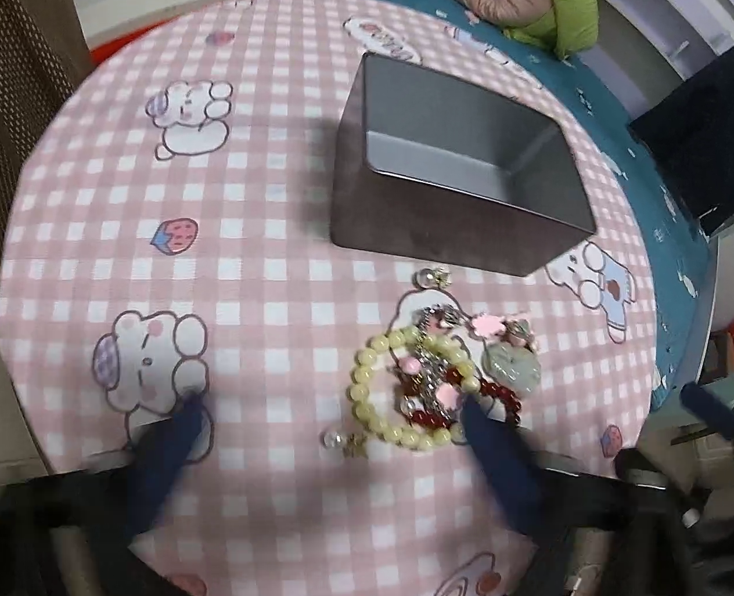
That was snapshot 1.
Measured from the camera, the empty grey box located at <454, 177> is 0.238 metres away.
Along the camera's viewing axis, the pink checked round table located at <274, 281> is 0.179 metres out.
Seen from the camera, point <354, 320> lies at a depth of 0.185 metres.
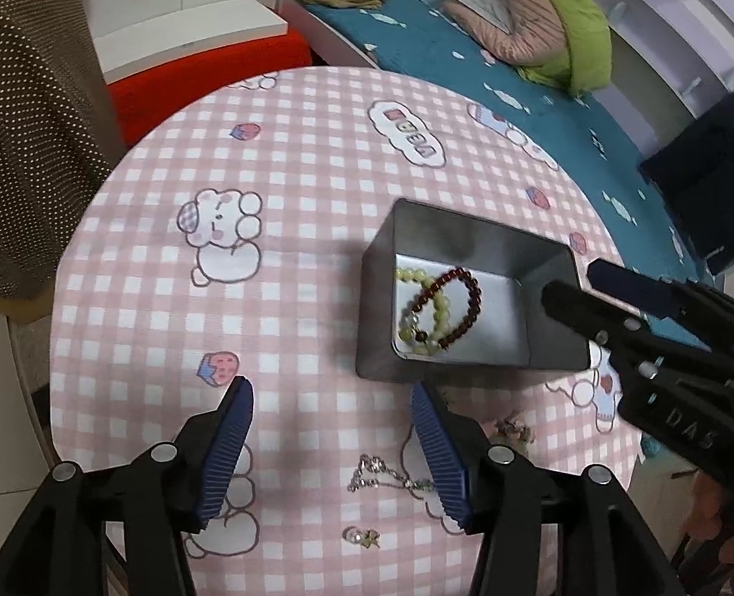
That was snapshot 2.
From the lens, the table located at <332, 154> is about 0.286 metres away.
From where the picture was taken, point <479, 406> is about 0.240 metres away.
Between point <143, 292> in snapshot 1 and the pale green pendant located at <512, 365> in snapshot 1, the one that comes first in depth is point <143, 292> in snapshot 1.
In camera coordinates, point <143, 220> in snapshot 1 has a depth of 0.166 metres.
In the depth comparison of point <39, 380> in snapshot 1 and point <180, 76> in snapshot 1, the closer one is point <39, 380> in snapshot 1.
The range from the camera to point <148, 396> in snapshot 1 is 0.142 metres.
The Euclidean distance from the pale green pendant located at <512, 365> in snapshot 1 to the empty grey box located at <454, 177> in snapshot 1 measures 0.133 metres.
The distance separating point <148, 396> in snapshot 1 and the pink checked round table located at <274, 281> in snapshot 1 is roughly 0.087 metres.
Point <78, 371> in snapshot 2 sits 0.170 metres from the camera.
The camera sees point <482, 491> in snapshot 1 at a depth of 0.176 metres.
